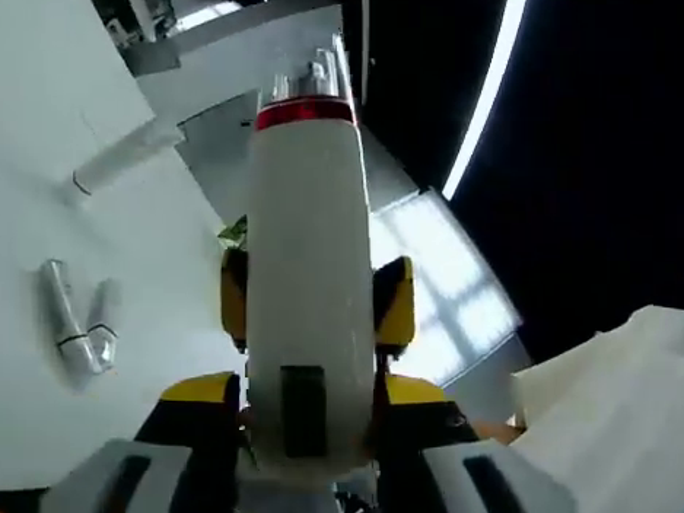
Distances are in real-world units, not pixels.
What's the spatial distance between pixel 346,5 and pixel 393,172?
About 2.0 meters
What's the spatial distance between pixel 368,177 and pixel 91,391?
About 3.1 meters
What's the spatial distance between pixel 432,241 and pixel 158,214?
About 2.6 meters
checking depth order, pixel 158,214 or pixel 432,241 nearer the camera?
Pixel 158,214
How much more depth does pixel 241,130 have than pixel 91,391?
About 3.0 meters
